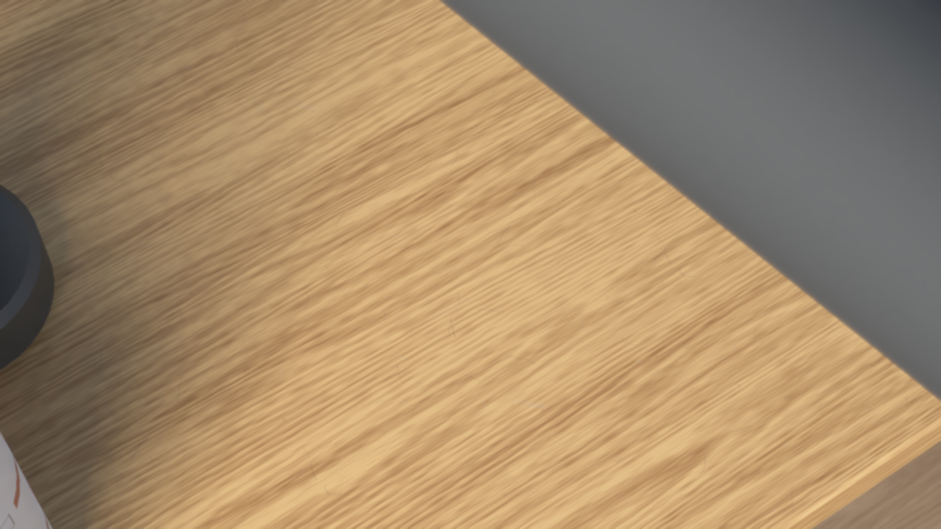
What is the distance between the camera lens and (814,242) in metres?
0.275

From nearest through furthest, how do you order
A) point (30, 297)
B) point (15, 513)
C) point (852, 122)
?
point (852, 122) → point (15, 513) → point (30, 297)

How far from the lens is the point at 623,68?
0.272 m

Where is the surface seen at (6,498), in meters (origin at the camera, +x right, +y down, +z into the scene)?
(-0.154, 0.078, 0.591)

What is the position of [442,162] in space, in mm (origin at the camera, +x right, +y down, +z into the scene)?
(-12, -45, 787)

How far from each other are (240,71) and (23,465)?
0.208 metres

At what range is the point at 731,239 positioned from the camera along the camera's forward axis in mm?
769

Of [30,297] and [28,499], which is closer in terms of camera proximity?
[28,499]

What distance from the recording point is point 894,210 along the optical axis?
0.874 feet

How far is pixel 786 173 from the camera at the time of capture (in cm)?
26.9

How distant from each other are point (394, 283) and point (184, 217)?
3.83 inches

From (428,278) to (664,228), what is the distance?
0.105 meters

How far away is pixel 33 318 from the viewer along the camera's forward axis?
72.9cm

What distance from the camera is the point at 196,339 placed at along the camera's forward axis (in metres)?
0.743

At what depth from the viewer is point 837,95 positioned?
0.867 feet

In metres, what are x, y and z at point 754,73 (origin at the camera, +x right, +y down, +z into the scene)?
(0.042, -0.028, 0.265)

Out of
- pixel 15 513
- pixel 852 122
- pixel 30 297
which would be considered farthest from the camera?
pixel 30 297

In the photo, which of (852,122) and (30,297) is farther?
(30,297)

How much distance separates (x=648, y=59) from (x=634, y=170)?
1.704 feet

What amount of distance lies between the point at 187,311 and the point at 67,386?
0.058 meters

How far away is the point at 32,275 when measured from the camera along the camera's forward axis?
0.720 meters

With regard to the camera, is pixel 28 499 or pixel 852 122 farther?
pixel 28 499

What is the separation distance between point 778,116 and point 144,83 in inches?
22.75
